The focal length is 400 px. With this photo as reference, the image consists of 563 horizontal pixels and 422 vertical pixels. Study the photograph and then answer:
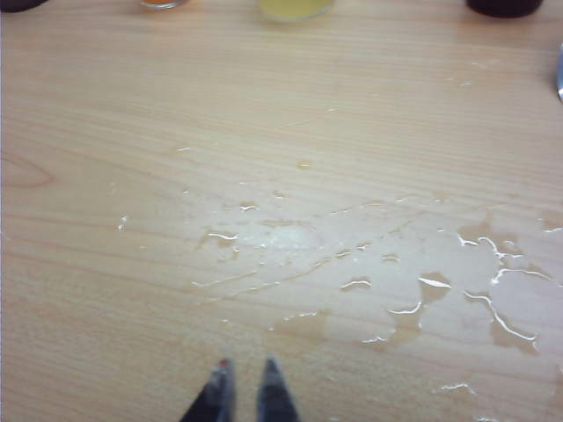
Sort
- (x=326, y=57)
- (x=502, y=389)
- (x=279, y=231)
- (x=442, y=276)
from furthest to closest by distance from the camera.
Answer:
(x=326, y=57) → (x=279, y=231) → (x=442, y=276) → (x=502, y=389)

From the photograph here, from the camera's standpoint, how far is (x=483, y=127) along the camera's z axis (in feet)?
0.696

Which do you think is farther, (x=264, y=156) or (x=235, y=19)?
(x=235, y=19)

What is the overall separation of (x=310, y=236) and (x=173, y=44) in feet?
0.631

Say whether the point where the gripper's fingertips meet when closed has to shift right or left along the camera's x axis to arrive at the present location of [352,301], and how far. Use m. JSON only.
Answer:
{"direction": "right", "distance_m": 0.035}

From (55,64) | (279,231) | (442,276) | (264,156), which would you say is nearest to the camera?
(442,276)

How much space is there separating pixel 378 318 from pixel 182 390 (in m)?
0.078

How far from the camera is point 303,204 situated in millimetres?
193

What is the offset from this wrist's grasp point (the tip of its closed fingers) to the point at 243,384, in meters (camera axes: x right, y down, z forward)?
(-0.007, 0.027, 0.050)

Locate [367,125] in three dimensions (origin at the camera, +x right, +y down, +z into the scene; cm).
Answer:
(4.5, -4.7, 22.1)

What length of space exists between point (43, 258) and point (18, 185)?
57 millimetres

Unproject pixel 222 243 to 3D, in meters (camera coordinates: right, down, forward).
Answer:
(-0.030, 0.015, 0.184)

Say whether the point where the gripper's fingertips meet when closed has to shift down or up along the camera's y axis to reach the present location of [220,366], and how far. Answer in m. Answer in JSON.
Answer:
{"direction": "down", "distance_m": 0.022}

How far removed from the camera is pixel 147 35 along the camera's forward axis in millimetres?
299

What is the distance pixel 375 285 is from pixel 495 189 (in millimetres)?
77

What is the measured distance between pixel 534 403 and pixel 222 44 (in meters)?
0.267

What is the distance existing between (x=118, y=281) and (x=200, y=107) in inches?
4.61

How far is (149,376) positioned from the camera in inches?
5.95

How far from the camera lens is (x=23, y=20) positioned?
334 millimetres

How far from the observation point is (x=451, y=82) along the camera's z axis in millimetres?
236

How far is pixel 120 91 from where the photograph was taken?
260mm

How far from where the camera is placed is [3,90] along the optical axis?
0.895 feet

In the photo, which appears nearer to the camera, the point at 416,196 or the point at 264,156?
the point at 416,196

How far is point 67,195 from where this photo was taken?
21.0 cm

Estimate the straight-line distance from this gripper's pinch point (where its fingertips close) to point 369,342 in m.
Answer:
0.069

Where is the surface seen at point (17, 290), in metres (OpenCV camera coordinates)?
(-0.120, 0.036, 0.178)

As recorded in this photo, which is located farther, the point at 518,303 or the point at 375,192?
the point at 375,192
